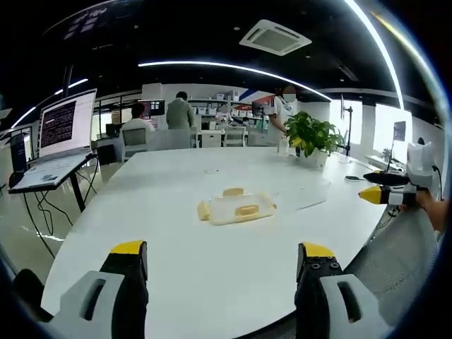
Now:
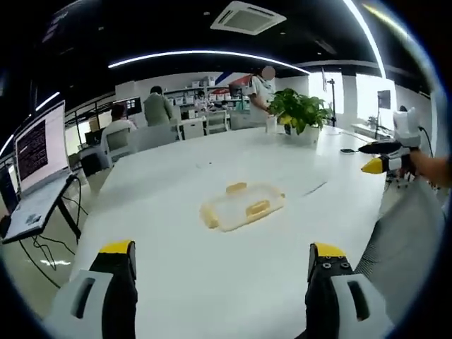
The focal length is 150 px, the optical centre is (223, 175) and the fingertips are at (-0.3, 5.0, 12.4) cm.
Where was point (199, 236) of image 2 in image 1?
[191, 226]
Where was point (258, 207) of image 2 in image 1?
[248, 210]
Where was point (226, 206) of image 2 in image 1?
[219, 204]
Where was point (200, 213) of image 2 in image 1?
[197, 208]
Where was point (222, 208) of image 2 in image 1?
[215, 205]
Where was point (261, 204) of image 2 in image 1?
[251, 207]
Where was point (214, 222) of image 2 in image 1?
[206, 216]
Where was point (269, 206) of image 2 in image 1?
[258, 211]
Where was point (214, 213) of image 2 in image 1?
[207, 208]
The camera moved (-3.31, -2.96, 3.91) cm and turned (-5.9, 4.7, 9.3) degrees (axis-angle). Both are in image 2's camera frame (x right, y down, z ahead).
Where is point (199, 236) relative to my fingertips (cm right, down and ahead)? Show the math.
Match in image 1: (191, 226)
Lens distortion: small
With the camera's turn undone = (191, 226) rotated by (5.9, -4.7, -9.3) degrees = (187, 215)
Shift in y = 215 − 236 = -21 px
Pixels from centre = 215 − 175 = 40 px
Depth = (focal length × move down − pixels from centre × move ahead) / shift = (150 × (-2.96) − 40 × 3.91) / (-21) = (-444 − 156.4) / (-21) = -600.4 / (-21) = 28.6 cm
Right of the camera ≈ -4.9 cm
Down from the camera ≈ 12.5 cm
From the fingertips = (right, down, depth) − fingertips = (-4.9, 12.5, 28.6) − (-0.3, 5.0, 12.4) = (-4.6, 7.5, 16.2) cm
Between the fingers? no
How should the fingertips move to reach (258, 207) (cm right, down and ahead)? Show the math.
Match in image 1: (248, 210)
Lens distortion: small
With the camera's turn undone = (248, 210) rotated by (5.9, -4.7, -9.3) degrees = (239, 190)
Shift in x = 239 − 258 = -19 px
Pixels from centre = 239 − 223 = 16 px
Depth = (focal length × move right − pixels from centre × move ahead) / shift = (150 × (-3.31) − 16 × 3.91) / (-19) = (-496.5 − 62.56) / (-19) = -559.06 / (-19) = 29.4 cm
Right of the camera ≈ 7.2 cm
Down from the camera ≈ 6.6 cm
From the fingertips = (right, down, depth) − fingertips = (7.2, 6.6, 29.4) − (-0.3, 5.0, 12.4) = (7.5, 1.6, 17.0) cm
Between the fingers? no
